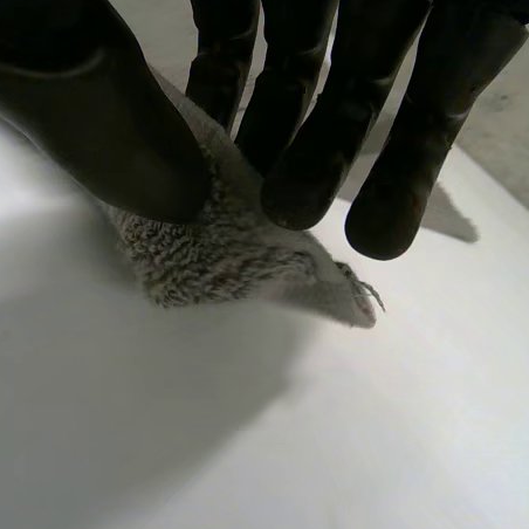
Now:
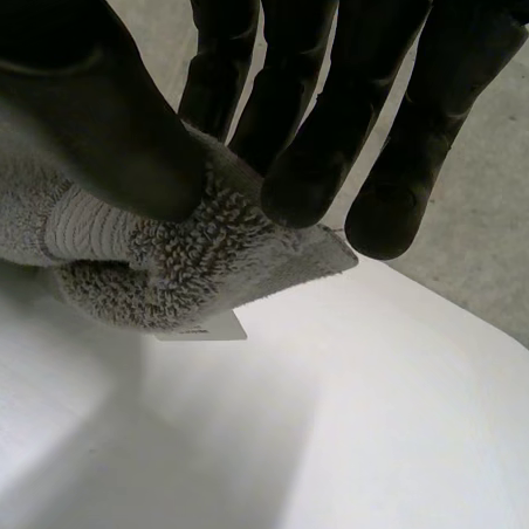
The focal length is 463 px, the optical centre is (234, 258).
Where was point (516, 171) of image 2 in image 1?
out of view
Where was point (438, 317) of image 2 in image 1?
out of view
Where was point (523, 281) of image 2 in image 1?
out of view
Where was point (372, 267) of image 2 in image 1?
out of view
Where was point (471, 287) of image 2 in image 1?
out of view
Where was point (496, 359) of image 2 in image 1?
out of view
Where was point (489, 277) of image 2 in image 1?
out of view
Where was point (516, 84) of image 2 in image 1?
out of view
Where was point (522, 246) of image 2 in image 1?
out of view
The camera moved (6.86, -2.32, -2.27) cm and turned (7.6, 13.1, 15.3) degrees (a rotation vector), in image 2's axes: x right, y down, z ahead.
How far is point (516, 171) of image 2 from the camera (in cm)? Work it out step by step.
In image 1: out of view, so can't triangulate
Estimated depth ≈ 59.7 cm
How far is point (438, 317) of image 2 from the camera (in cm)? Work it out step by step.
In image 1: out of view, so can't triangulate
Estimated depth ≈ 56.7 cm
